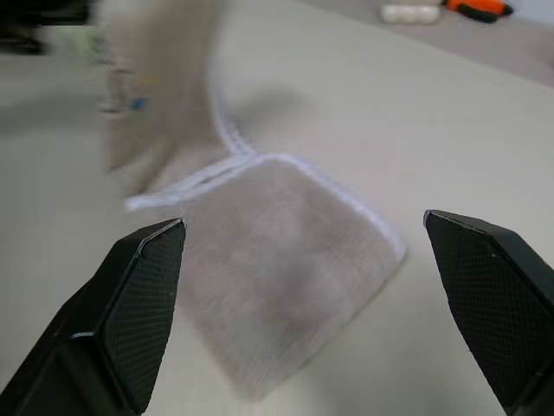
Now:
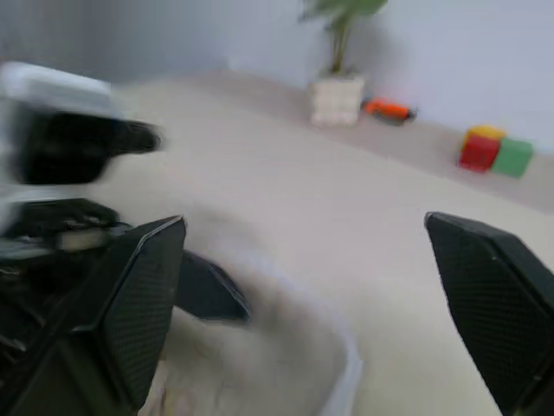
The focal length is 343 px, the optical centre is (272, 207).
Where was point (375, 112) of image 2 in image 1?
[460, 7]
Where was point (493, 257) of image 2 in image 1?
on the gripper
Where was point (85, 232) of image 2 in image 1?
moved
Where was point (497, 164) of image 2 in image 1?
out of view
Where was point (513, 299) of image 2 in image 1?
on the gripper
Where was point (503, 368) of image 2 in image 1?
on the gripper
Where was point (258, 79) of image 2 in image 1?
out of view
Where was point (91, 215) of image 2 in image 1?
moved
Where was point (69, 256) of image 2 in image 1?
moved
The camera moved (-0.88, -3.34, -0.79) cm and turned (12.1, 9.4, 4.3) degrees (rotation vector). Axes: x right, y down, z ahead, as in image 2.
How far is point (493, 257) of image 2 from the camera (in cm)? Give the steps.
Same point in image 1: it moves with the camera, so can't triangulate
Estimated depth: about 7.0 cm
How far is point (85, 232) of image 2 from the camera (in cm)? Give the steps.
Same point in image 1: it moved, so can't triangulate
Estimated depth: about 15.6 cm
